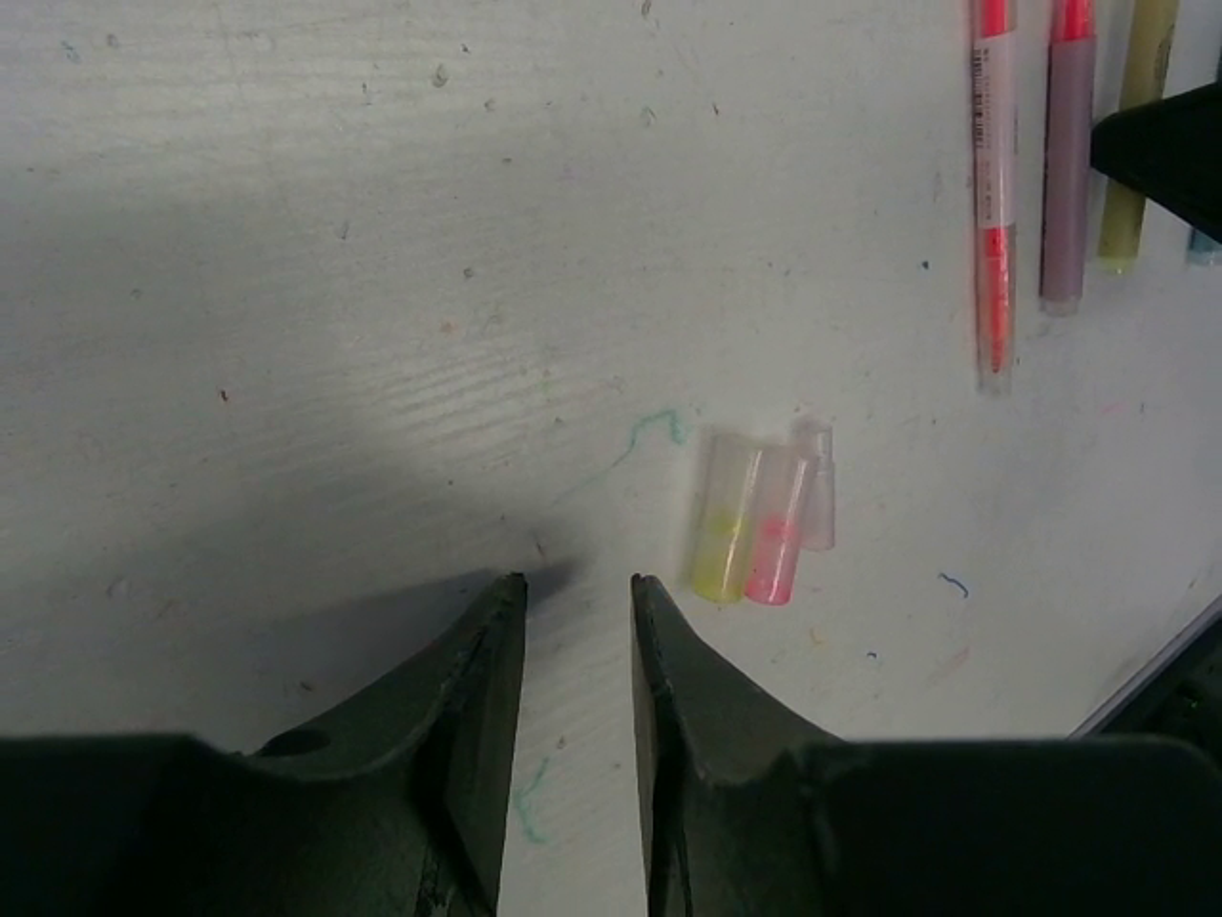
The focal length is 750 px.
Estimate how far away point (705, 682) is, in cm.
9.2
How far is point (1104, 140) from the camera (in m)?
0.23
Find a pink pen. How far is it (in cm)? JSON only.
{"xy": [1072, 56], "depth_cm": 20.7}
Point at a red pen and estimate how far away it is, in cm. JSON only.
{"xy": [995, 100], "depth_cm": 19.2}
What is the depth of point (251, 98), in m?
0.10
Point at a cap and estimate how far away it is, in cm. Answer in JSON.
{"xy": [722, 530], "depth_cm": 18.3}
